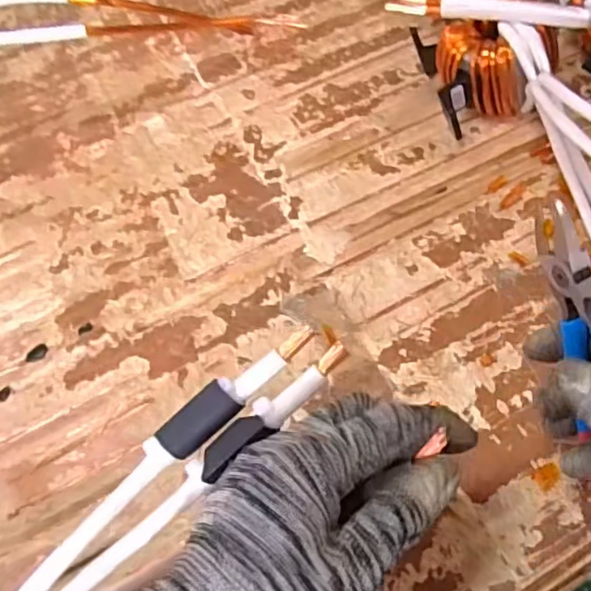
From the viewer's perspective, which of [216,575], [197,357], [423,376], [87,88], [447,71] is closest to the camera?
[216,575]

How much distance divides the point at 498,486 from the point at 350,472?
0.424 feet

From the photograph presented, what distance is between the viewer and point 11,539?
0.366 m

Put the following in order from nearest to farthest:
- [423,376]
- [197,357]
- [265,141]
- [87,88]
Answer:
1. [423,376]
2. [197,357]
3. [265,141]
4. [87,88]

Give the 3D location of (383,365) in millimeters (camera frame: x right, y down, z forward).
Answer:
(54, 41, 360)

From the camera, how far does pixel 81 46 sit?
2.053ft

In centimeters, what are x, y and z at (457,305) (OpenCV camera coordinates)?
(10.2, 0.6, 37.0)

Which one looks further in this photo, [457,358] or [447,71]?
[447,71]

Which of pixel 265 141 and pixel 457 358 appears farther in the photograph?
pixel 265 141

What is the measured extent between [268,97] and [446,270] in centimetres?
23.2

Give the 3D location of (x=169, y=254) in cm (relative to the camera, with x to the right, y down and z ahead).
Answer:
(-7.9, -2.7, 45.5)

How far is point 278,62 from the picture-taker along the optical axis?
0.558 metres

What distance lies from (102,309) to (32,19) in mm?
385

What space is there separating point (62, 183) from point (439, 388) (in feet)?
1.112

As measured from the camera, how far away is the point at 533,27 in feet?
1.324

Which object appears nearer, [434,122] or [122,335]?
[122,335]

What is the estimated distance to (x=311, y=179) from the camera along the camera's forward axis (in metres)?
0.466

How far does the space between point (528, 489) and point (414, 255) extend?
169 mm

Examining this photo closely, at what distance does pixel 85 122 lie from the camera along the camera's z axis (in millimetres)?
562

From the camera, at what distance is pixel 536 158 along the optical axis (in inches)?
16.71

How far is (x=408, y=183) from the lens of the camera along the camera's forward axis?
17.37 inches

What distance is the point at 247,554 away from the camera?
0.639 ft

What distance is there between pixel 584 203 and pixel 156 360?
0.290 meters
